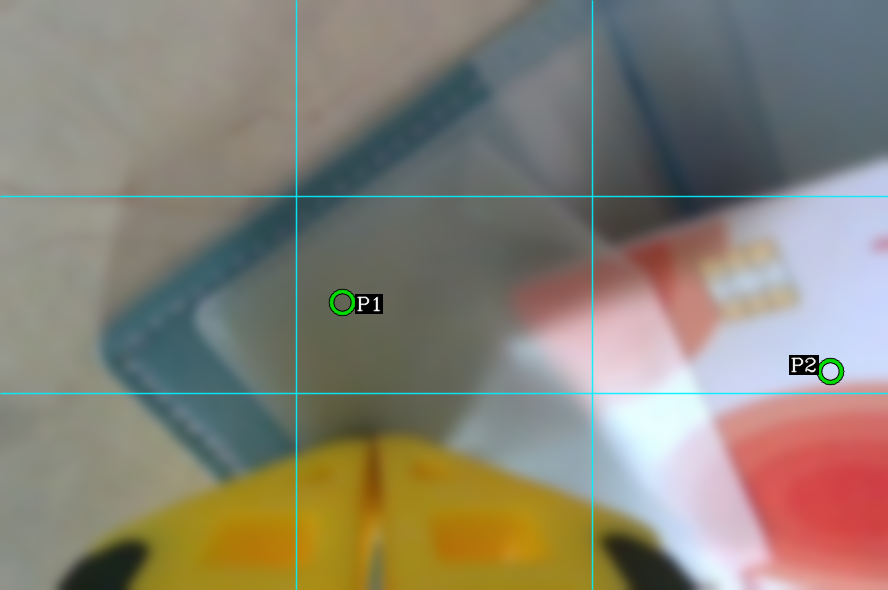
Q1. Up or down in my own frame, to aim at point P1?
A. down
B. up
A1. B

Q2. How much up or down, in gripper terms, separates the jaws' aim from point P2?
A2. 1.9 centimeters up

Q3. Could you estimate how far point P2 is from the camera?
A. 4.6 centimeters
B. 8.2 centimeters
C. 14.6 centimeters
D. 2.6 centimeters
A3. B

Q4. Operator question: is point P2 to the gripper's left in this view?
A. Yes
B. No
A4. B

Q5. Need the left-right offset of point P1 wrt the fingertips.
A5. 0.4 centimeters to the left

